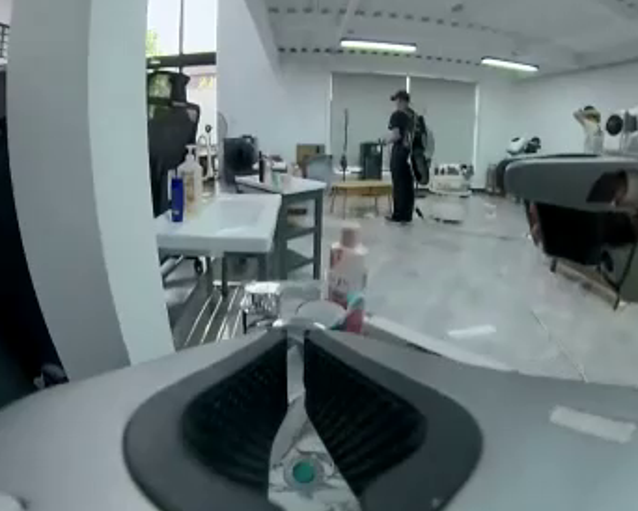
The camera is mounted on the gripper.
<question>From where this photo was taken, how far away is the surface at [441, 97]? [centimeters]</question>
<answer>486.0 centimeters</answer>
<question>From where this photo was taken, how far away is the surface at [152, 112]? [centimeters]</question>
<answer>104.0 centimeters</answer>
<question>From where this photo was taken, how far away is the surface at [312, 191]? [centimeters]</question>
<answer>193.4 centimeters</answer>
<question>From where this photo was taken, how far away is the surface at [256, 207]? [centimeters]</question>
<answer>130.7 centimeters</answer>
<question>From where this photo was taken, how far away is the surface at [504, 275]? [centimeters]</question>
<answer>247.9 centimeters</answer>
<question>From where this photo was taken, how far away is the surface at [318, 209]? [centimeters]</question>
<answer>204.3 centimeters</answer>
